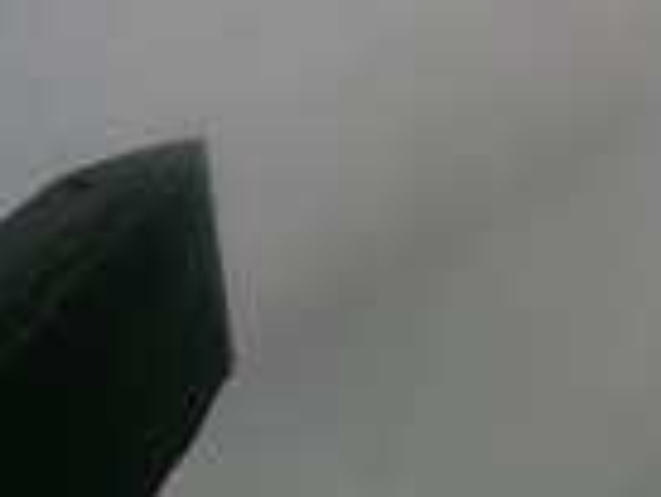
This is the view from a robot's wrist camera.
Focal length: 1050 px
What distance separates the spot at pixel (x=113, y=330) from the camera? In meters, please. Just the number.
0.083

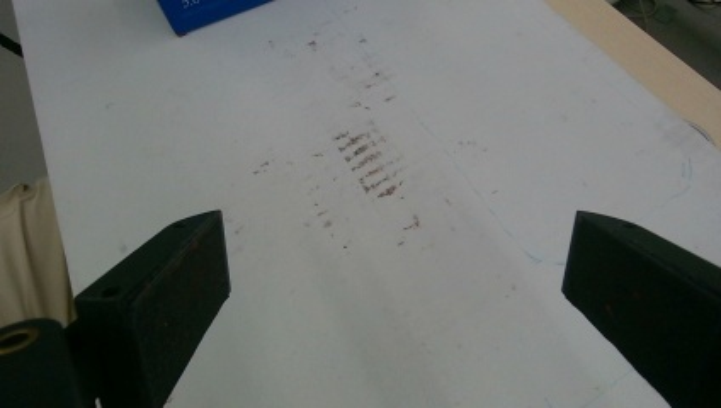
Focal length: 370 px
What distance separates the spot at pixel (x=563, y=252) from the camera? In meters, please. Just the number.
0.274

